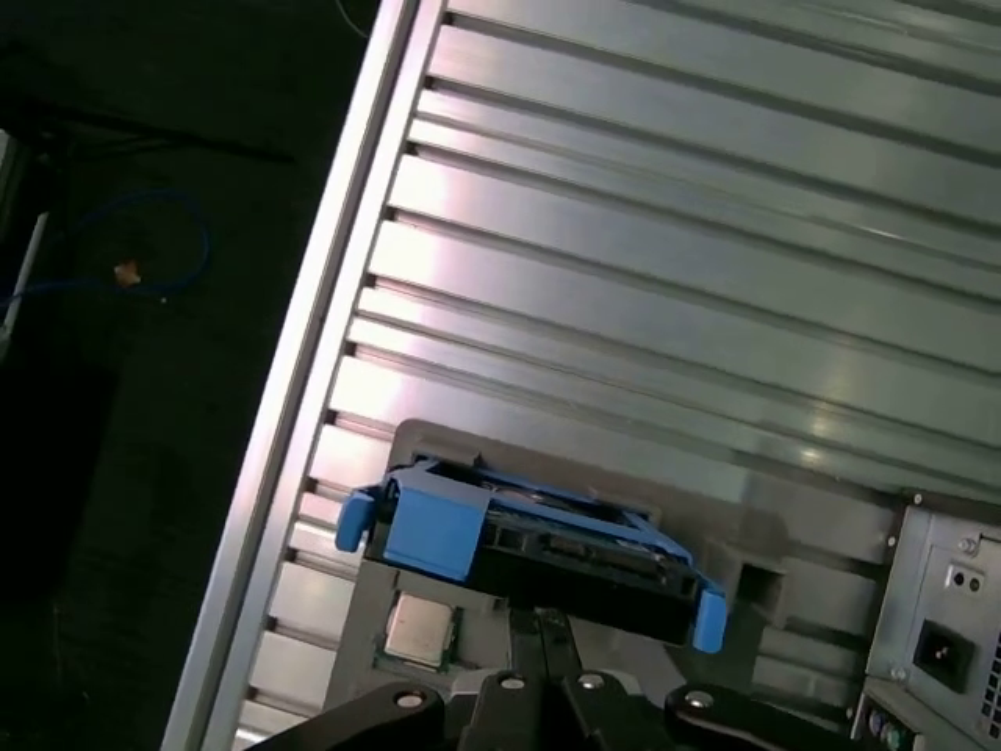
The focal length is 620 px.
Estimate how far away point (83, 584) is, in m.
1.14
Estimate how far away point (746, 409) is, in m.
0.34
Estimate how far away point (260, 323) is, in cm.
116.3
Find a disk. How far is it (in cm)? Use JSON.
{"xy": [549, 549], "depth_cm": 18.7}
